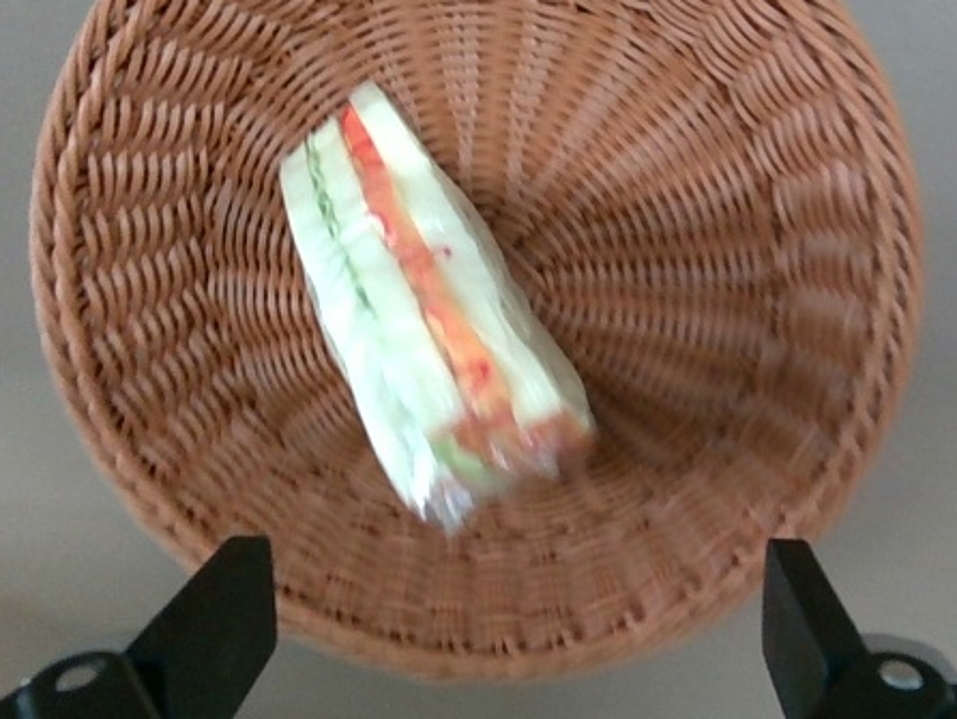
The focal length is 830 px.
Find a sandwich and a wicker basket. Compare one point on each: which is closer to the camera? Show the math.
Sandwich: pixel (428, 305), depth ~ 23.1 cm
Wicker basket: pixel (754, 187), depth ~ 30.9 cm
Compare the depths: 23.1 < 30.9
Closer to the camera: sandwich
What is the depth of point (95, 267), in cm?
28.4
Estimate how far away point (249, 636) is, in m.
0.138
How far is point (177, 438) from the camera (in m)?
0.307
